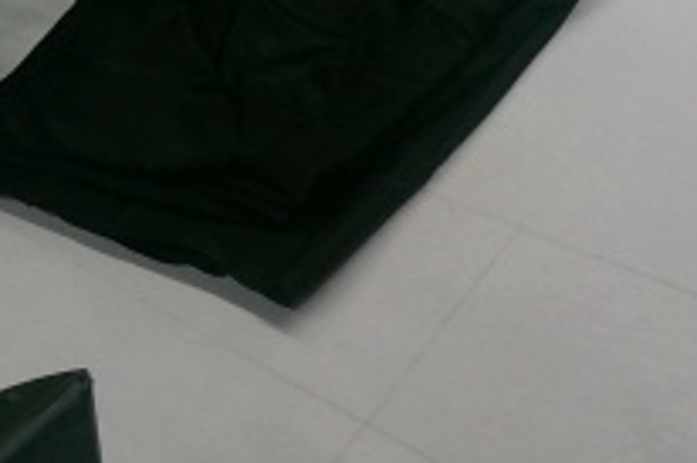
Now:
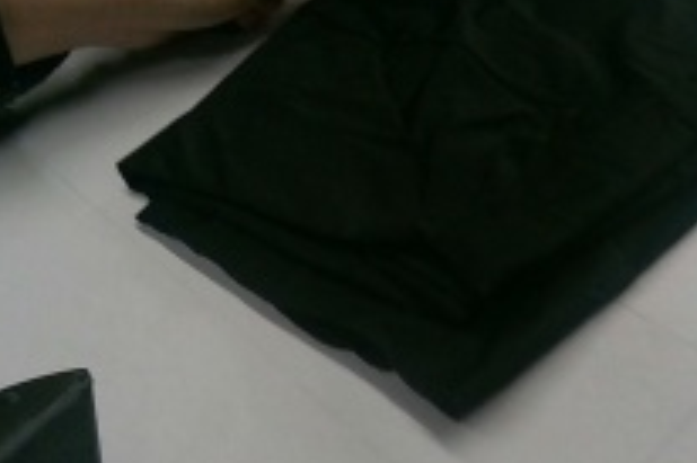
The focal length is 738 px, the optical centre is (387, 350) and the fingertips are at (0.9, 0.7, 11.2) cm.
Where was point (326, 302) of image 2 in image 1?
[160, 228]
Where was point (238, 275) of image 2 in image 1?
[72, 218]
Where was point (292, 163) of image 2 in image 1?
[112, 114]
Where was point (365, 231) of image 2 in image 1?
[186, 163]
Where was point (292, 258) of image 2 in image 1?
[122, 196]
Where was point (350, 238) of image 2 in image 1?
[172, 169]
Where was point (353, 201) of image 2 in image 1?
[173, 138]
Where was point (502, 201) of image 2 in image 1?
[309, 120]
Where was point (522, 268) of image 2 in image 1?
[332, 171]
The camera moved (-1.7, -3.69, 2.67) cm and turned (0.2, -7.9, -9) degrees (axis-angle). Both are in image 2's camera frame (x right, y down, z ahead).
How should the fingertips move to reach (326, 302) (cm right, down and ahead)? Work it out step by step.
In image 1: (160, 228)
Lens distortion: small
With the camera's turn undone = (160, 228) rotated by (-0.2, 7.9, 9) degrees = (288, 209)
Parallax in y = 209 - 302 = -93 px
Pixels from centre = 209 - 350 = -141 px
Depth = (focal length · move down - pixels from centre · move ahead) / parallax = (738 · (-3.69) - (-141) · 2.67) / (-93) = (-2723.22 - (-376.47)) / (-93) = -2346.75 / (-93) = 25.2 cm
Right of the camera = (x - centre x) · depth / focal length = (326 - 387) · 25.2 / 738 = -2.1 cm
Down from the camera = (y - centre y) · depth / focal length = (302 - 350) · 25.2 / 738 = -1.6 cm
From the fingertips = (right, down, depth) - fingertips = (-2.1, -1.6, 25.2) - (0.9, 0.7, 11.2) = (-3.0, -2.3, 14.0) cm
If I closed now, would that point be between the fingertips? no
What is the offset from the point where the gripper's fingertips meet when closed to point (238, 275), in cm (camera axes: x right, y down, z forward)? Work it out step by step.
In image 1: (72, 218)
Lens distortion: small
With the camera's turn undone = (72, 218) rotated by (-0.2, 7.9, 9) degrees = (209, 189)
Parallax in y = 189 - 275 = -86 px
Pixels from centre = 189 - 350 = -161 px
Depth = (focal length · move down - pixels from centre · move ahead) / parallax = (738 · (-3.69) - (-161) · 2.67) / (-86) = (-2723.22 - (-429.87)) / (-86) = -2293.35 / (-86) = 26.7 cm
Right of the camera = (x - centre x) · depth / focal length = (238 - 387) · 26.7 / 738 = -5.4 cm
Down from the camera = (y - centre y) · depth / focal length = (275 - 350) · 26.7 / 738 = -2.7 cm
From the fingertips = (right, down, depth) - fingertips = (-5.4, -2.7, 26.7) - (0.9, 0.7, 11.2) = (-6.3, -3.4, 15.5) cm
If I closed now, would that point be between the fingertips? no
